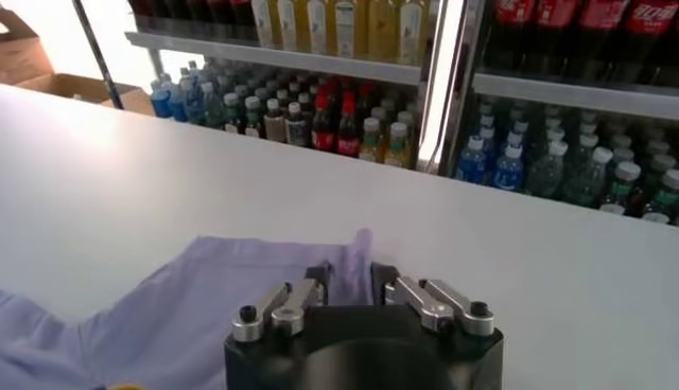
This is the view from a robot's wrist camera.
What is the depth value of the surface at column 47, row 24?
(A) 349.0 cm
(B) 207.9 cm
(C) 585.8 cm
B
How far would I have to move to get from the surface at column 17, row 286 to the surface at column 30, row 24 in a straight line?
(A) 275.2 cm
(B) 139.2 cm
A
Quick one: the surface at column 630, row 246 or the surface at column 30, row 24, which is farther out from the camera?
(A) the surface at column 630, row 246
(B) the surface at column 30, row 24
B
